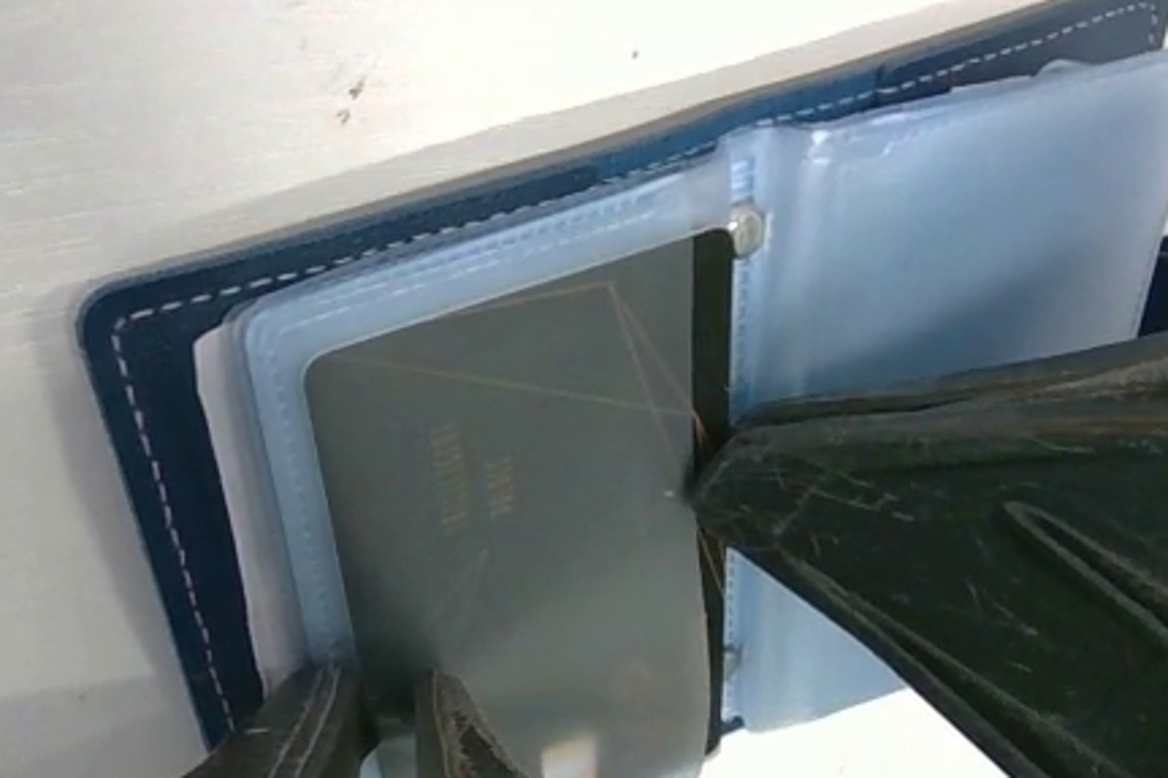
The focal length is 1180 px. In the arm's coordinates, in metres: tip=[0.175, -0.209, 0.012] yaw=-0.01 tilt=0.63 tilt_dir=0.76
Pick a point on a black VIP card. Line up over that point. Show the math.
Black VIP card: pixel (508, 429)
Spot straight below the gripper: (371, 680)
Gap right in the picture ≈ 0.019 m
Gap up in the picture ≈ 0.031 m
Picture right, in the arm's axes = (cos(yaw), sin(yaw)) = (cos(-0.01), sin(-0.01)) = (1.000, -0.010)
Picture up, in the arm's axes = (-sin(yaw), cos(yaw)) = (0.010, 1.000)
Move = gap right · picture right + gap up · picture up = 0.019 · (1.000, -0.010) + 0.031 · (0.010, 1.000) = (0.019, 0.031) m
New position = tip + move = (0.175, -0.209) + (0.019, 0.031) = (0.194, -0.178) m
Distance to move = √(0.019² + 0.031²) = 0.036 m
Lined up before moving (within 0.02 m)? 0.036 ≥ 0.02, so no
